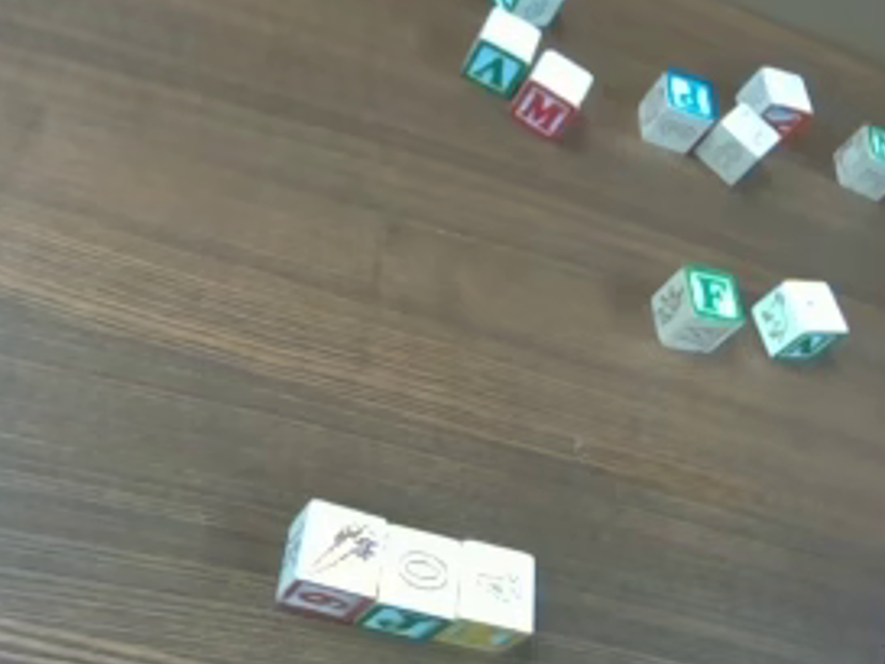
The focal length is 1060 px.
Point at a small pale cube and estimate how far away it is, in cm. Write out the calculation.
Pixel: (497, 581)
Edge pixels: (482, 648), (507, 548)
Size in the image = √((507 - 482)² + (648 - 548)²) = 103 px
Actual size ≈ 3.7 cm
Depth = focal length × actual size / size in the image = 1060 × 3.7 / 103 = 38.1 cm
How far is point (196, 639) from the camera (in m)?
0.362
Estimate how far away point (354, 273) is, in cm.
47.3
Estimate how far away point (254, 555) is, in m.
0.386
